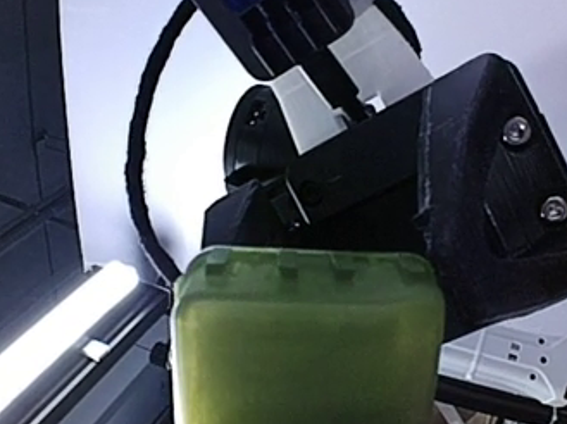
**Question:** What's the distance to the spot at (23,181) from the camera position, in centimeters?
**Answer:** 316.9

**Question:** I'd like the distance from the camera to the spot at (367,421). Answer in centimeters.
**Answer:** 7.6

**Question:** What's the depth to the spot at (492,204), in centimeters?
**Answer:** 14.2

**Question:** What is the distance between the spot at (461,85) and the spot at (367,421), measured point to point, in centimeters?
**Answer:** 9.1

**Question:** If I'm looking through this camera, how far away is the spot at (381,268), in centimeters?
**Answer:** 8.2

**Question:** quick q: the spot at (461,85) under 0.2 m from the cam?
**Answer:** yep

